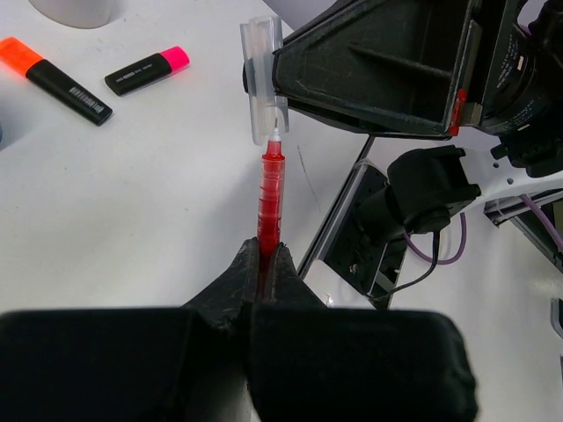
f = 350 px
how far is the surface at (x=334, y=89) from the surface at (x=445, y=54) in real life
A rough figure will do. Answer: 55 mm.
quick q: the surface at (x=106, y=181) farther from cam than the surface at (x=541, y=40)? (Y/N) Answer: Y.
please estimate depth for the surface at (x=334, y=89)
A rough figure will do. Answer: 128 mm.
